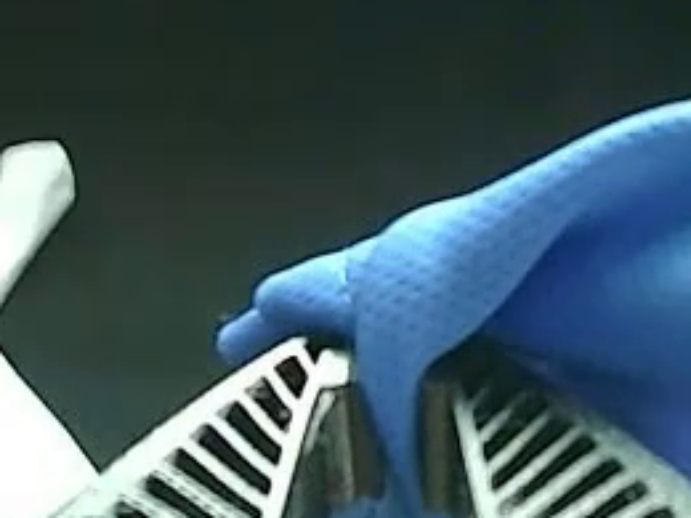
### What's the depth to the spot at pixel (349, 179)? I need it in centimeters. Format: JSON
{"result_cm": 56.7}

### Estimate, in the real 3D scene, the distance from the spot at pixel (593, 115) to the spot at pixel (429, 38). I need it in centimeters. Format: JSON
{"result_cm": 11.1}

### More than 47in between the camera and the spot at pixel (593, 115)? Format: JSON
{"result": false}

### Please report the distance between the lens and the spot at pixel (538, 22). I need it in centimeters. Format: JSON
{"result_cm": 59.8}

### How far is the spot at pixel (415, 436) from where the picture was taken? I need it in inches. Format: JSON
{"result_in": 5.0}

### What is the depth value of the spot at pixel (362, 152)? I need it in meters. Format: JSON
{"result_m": 0.575}

